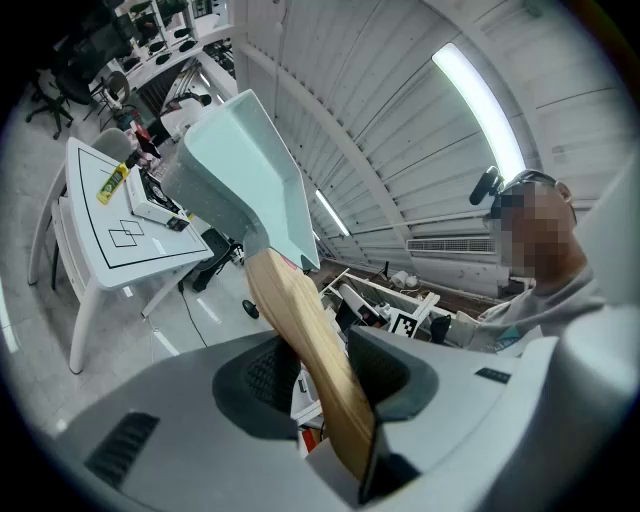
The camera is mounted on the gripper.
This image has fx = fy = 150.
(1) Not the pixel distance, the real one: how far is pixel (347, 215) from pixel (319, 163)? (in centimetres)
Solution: Roughly 139.1 cm.
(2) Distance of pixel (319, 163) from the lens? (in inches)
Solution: I'd say 118.9 in.
